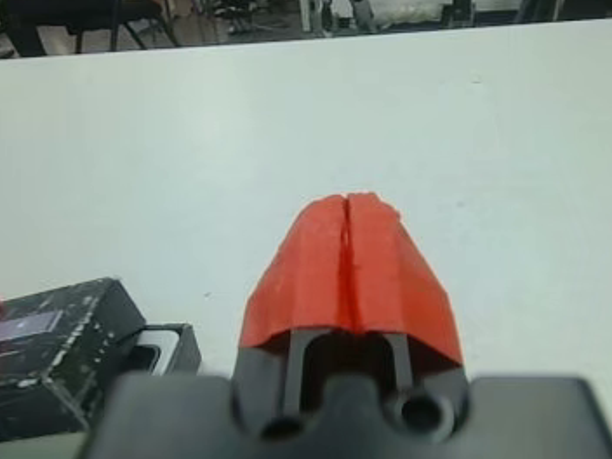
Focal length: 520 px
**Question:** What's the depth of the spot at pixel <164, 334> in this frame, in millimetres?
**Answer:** About 203 millimetres from the camera.

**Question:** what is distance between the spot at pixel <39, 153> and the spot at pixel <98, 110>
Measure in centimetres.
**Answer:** About 9.7 centimetres.

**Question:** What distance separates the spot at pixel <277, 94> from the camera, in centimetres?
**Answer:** Estimated at 50.7 centimetres.

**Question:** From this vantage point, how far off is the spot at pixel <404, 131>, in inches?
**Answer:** Maybe 15.6 inches.

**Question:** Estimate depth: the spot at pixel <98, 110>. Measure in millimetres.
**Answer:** Approximately 521 millimetres.

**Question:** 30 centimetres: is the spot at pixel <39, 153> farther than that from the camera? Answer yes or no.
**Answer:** Yes.

